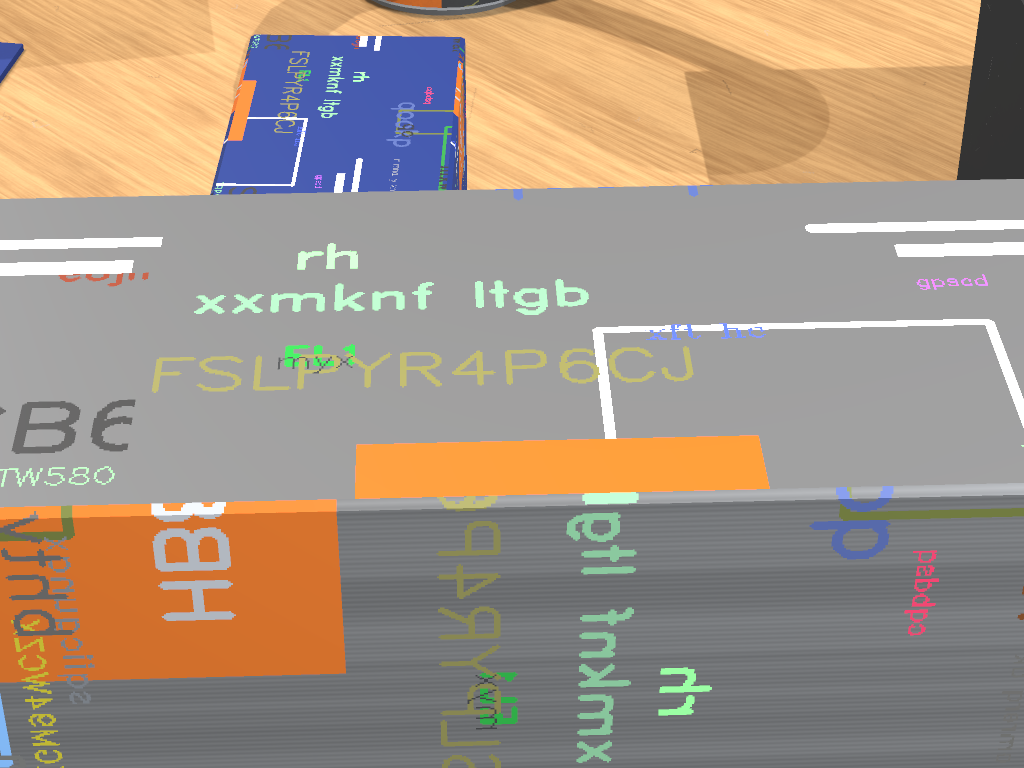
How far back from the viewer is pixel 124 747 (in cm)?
22.5

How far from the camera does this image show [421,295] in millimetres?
236

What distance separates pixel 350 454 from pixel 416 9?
0.571m

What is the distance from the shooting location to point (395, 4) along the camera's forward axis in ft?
2.524

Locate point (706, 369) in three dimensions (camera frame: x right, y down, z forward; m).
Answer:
(0.020, -0.001, 0.225)

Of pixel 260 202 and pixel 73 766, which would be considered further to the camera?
pixel 260 202

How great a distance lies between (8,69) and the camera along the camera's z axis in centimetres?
73.8

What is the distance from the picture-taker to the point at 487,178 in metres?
0.683

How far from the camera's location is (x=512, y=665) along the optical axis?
0.221 m

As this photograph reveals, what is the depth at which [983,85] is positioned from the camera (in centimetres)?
59.7

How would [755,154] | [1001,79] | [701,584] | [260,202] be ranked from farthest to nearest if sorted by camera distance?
[755,154] → [1001,79] → [260,202] → [701,584]

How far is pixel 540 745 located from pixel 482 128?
1.624 ft

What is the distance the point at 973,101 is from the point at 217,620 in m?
0.434

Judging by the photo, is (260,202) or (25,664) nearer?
(25,664)

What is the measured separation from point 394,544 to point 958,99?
1.793ft

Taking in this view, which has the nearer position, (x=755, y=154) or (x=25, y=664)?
(x=25, y=664)

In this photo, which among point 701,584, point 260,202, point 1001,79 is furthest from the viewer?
point 1001,79

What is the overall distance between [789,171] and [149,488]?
0.497 metres

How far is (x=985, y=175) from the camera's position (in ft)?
1.959

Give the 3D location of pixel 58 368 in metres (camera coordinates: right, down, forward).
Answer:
(-0.046, -0.002, 0.225)

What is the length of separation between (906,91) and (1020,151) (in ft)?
0.559

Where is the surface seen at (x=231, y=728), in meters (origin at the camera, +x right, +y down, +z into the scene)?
(-0.028, 0.035, 0.224)

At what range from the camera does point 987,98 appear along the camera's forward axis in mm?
593
